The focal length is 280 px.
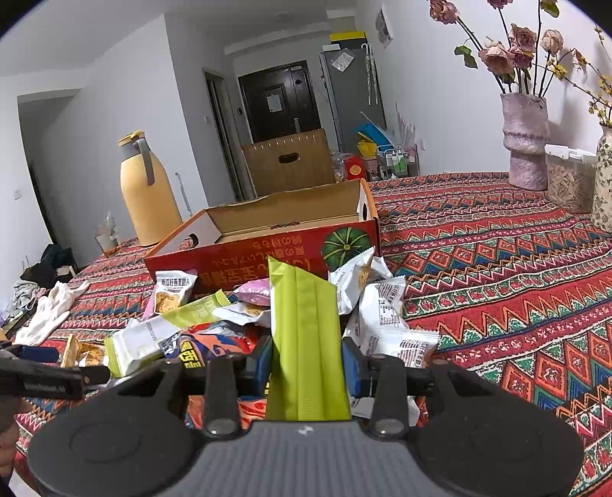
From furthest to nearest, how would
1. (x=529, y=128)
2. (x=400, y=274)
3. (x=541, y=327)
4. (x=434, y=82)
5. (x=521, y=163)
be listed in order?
(x=434, y=82) > (x=521, y=163) > (x=529, y=128) > (x=400, y=274) > (x=541, y=327)

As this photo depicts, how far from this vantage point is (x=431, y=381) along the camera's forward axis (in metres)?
0.08

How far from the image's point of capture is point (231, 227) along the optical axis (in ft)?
1.88

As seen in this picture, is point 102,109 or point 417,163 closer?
point 417,163

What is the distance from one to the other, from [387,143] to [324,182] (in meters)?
1.59

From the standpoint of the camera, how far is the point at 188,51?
2.33 m

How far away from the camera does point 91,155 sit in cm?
248.5

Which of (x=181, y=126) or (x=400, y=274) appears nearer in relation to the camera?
(x=400, y=274)

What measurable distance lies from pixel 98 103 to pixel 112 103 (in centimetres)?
24.0

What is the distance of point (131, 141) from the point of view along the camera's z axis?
581 mm

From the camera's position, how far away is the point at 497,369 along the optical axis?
0.18 meters

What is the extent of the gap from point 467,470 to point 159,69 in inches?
131.42

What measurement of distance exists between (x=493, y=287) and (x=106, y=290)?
0.67 meters

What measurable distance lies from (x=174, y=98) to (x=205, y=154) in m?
0.78

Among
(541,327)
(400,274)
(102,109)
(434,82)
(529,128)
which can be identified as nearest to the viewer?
(541,327)

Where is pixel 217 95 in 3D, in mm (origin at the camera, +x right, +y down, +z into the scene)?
(-1294, -2607, 3352)

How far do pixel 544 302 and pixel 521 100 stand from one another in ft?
1.71

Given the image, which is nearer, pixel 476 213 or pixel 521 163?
pixel 476 213

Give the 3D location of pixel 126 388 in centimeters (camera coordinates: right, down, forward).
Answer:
(-5.2, 3.3, 6.6)

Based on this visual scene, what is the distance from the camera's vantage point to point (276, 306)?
0.14m

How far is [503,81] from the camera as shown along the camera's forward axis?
41.3 centimetres

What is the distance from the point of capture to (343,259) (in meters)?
0.33

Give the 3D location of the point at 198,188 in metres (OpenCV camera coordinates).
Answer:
(-1.138, -0.919, 2.748)
